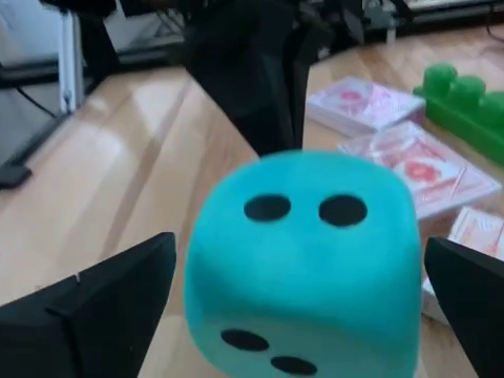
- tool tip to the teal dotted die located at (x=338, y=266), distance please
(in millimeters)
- I'd put it at 13 millimeters.
